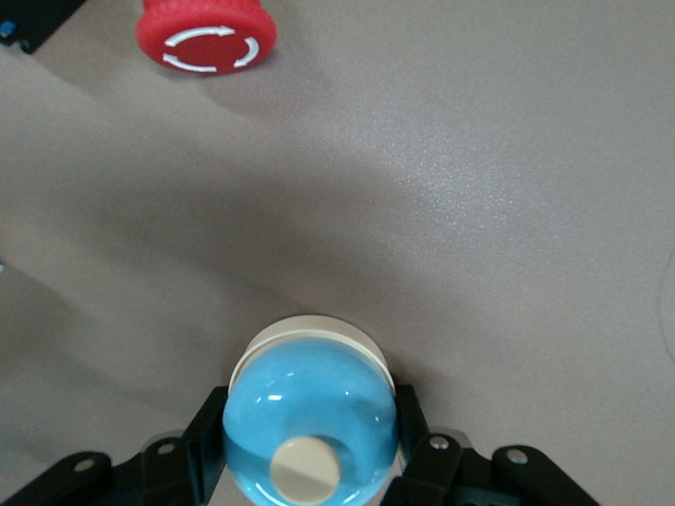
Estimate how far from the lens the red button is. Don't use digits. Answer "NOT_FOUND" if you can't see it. eleven centimetres
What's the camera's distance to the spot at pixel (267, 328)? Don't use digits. fifteen centimetres
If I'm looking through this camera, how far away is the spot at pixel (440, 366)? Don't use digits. fifteen centimetres
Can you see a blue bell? yes
